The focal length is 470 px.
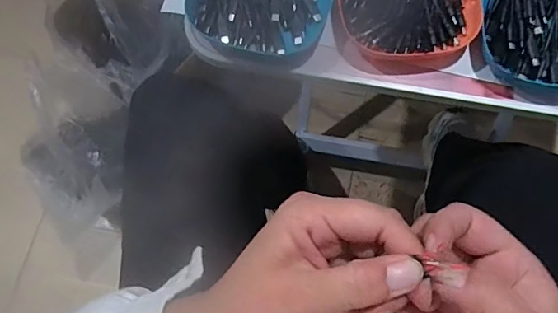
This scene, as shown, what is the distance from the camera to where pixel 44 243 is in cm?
96.9

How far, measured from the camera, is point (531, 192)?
1.366ft

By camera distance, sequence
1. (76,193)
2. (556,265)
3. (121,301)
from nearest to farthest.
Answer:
(121,301) < (556,265) < (76,193)

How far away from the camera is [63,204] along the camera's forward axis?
2.442 feet

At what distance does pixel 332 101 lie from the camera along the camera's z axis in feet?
3.26

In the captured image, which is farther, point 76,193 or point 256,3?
point 76,193

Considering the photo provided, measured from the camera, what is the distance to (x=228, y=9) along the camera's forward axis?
1.530ft

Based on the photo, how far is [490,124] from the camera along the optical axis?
0.87 m

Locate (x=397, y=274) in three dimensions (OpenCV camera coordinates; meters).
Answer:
(0.055, 0.054, 0.211)

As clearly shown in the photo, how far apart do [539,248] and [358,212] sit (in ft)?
0.91

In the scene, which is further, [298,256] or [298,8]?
[298,8]

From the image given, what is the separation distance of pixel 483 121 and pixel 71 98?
72.5cm

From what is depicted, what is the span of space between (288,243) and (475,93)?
0.31 m

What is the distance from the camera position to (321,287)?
8.38 inches

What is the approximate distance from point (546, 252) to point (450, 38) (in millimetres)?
220

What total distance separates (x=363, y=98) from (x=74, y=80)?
56.7 centimetres

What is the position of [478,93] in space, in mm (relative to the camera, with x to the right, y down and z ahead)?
(196, -62, 449)

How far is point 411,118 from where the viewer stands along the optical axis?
0.99m

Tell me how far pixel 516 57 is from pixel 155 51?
545mm

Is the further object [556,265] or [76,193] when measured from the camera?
[76,193]

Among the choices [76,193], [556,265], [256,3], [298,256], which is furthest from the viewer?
[76,193]

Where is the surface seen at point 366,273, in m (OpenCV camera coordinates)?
(0.039, 0.052, 0.206)

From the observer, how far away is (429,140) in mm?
850
